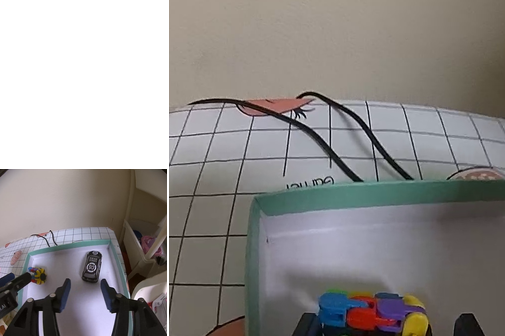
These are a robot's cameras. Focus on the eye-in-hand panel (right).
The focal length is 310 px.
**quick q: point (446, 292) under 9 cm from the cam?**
no

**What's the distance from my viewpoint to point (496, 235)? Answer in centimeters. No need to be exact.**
16

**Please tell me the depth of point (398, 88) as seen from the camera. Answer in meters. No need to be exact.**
0.31

